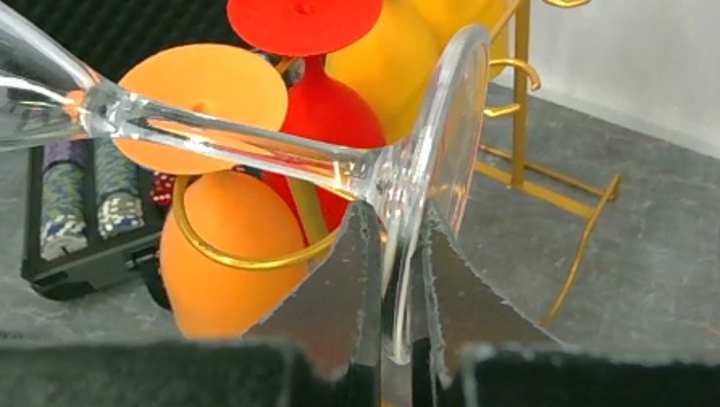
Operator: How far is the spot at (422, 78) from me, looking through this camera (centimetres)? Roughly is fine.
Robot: 44 cm.
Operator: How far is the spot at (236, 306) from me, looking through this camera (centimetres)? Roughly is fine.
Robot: 37 cm.
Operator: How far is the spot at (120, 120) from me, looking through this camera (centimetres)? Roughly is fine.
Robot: 16 cm.
